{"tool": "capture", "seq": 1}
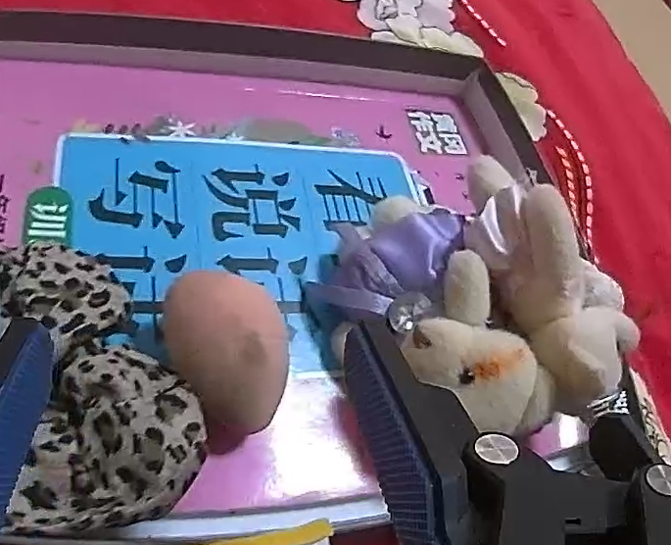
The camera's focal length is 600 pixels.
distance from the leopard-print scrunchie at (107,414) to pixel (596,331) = 6.4 inches
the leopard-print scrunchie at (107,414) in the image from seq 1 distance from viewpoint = 6.3 inches
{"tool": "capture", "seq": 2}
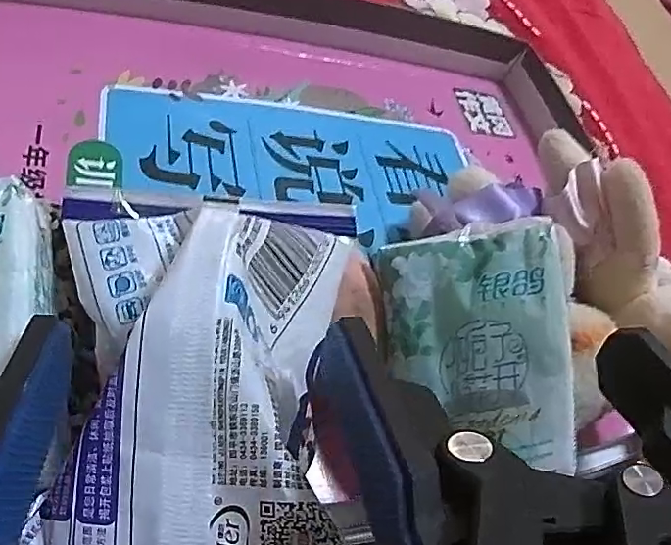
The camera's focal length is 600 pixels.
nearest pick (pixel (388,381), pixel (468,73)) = pixel (388,381)
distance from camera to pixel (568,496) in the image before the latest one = 3.3 inches
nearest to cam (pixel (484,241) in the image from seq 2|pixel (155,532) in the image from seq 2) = pixel (155,532) in the image from seq 2
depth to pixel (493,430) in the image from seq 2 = 6.3 inches
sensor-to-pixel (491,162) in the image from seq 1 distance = 9.3 inches
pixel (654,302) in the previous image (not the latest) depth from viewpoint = 13.1 inches
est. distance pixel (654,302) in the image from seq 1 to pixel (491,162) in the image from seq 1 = 7.0 inches
